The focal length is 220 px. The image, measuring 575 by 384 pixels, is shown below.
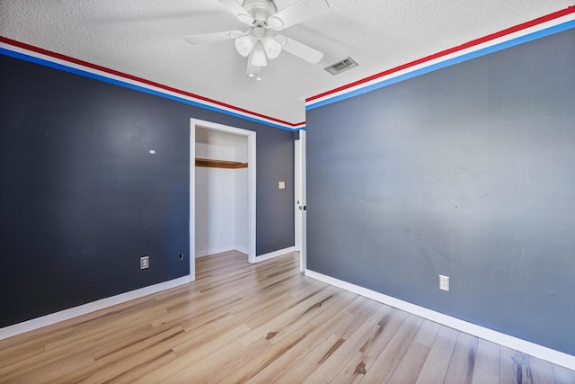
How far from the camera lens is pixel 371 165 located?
2.56 metres

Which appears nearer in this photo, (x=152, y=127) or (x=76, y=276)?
(x=76, y=276)

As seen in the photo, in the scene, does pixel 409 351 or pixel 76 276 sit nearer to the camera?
pixel 409 351

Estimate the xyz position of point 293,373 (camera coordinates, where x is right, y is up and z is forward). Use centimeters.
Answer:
(4, -127, 151)

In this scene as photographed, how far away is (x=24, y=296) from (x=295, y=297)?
256 centimetres

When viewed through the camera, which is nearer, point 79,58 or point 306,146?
point 79,58

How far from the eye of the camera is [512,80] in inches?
70.1

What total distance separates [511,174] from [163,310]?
11.5ft

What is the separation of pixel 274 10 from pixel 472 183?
2138 mm

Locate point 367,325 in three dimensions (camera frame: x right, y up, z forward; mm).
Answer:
(761, -1267, 2049)

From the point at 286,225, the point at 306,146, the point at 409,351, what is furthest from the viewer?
the point at 286,225

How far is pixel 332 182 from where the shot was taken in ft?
9.62

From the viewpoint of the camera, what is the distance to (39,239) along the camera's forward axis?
2.02m

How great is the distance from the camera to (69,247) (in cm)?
216

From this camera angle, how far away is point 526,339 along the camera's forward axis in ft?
5.60

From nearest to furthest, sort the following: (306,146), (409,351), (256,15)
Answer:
(256,15)
(409,351)
(306,146)

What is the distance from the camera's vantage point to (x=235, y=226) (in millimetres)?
4645

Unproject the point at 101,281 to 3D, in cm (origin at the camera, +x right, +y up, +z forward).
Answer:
(-200, -97, 233)

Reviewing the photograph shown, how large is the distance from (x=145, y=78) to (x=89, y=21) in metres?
0.93

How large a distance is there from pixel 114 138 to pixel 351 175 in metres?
2.79

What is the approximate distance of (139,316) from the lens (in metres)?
2.21

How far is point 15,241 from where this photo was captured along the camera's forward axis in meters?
1.92

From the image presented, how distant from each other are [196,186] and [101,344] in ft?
9.20
